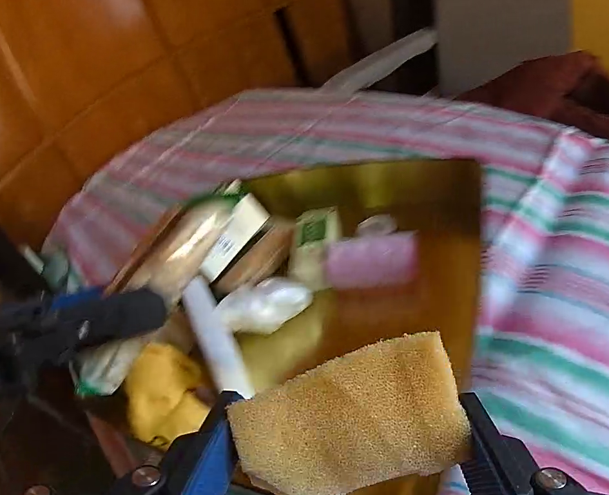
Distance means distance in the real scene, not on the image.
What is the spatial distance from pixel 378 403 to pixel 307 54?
1.37 meters

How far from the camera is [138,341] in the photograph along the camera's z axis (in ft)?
0.56

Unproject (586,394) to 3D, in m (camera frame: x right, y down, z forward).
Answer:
(0.165, 0.083, 0.179)

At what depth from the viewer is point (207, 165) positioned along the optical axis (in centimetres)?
62.9

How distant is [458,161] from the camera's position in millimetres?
305

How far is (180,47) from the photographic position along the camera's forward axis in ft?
3.20

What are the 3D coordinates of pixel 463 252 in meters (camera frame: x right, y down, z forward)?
(0.125, 0.002, 0.297)

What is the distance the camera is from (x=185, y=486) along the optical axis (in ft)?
0.23

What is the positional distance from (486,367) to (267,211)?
0.28 meters

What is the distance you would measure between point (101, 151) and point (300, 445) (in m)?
1.01

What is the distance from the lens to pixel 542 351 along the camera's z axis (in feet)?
0.69

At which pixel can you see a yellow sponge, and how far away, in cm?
[367, 390], 9.8 cm

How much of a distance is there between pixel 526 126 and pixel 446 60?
66.5 centimetres

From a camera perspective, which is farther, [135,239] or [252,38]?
[252,38]

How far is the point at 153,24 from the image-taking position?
0.90m

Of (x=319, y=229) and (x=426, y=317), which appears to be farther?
(x=319, y=229)

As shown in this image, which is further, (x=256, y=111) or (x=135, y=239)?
(x=256, y=111)

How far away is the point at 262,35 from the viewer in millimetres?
1140
